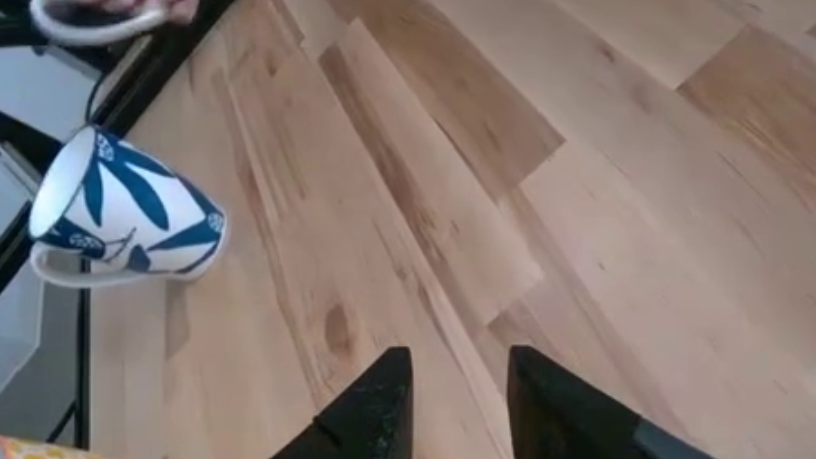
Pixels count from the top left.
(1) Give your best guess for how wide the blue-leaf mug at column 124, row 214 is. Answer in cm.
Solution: about 11.8 centimetres
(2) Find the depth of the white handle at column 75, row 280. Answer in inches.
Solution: about 16.4 inches
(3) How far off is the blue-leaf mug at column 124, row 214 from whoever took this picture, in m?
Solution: about 0.372 metres
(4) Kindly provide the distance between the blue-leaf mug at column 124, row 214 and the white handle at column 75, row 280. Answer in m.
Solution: about 0.083 metres
